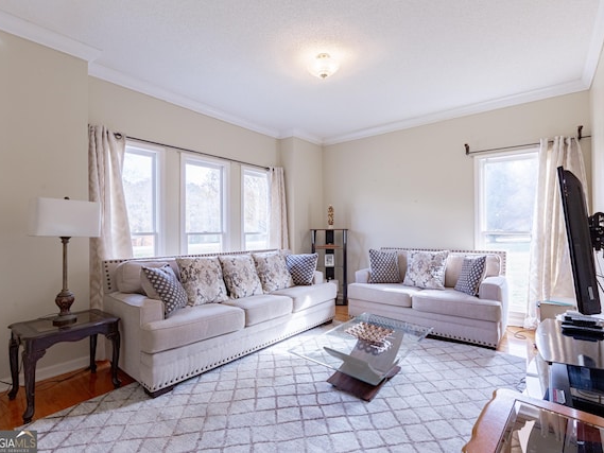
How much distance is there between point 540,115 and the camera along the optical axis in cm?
349

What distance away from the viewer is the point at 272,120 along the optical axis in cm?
445

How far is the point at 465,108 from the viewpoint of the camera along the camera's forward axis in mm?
3949

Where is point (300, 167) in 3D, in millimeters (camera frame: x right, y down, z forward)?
(-13, -974, 5002)

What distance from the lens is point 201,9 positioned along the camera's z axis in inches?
86.3

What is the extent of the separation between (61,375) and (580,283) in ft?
11.8

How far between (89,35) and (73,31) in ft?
0.35

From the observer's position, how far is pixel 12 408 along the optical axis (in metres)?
2.11

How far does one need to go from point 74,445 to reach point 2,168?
2.03 meters

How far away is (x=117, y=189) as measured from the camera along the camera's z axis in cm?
307

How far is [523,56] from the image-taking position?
2.74 m

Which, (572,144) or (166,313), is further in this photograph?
(572,144)

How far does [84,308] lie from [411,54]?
3.73 m

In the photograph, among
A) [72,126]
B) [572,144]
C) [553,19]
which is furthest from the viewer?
[572,144]

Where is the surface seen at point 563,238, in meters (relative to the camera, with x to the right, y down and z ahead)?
(2.85, 0.13, 3.26)

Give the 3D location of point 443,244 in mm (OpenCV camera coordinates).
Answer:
(1956, 250, 4170)

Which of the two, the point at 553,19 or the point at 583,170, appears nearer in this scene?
the point at 553,19

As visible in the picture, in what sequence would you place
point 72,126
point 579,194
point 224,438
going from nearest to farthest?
1. point 579,194
2. point 224,438
3. point 72,126

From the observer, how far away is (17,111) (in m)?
2.43

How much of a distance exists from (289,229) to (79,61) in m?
3.17

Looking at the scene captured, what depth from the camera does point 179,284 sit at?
108 inches

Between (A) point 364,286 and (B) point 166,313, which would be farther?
(A) point 364,286

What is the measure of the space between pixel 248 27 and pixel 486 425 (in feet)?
9.09
